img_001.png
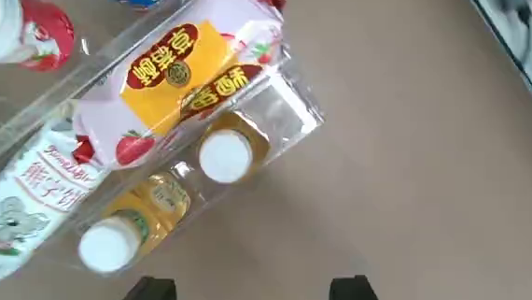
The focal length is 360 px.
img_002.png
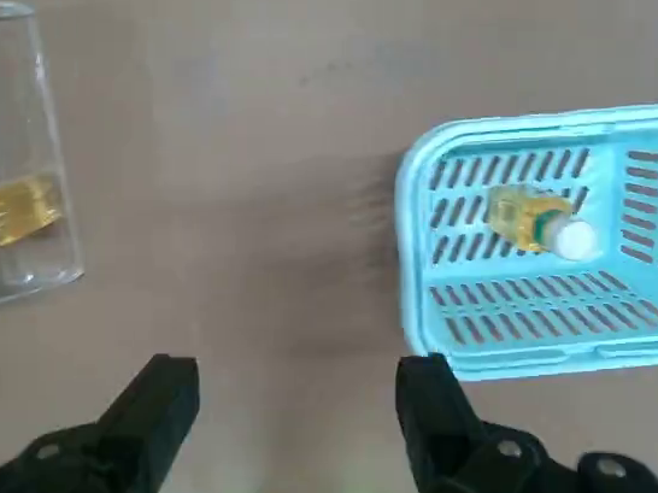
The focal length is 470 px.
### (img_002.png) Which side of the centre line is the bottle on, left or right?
Right.

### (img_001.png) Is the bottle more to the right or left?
Left.

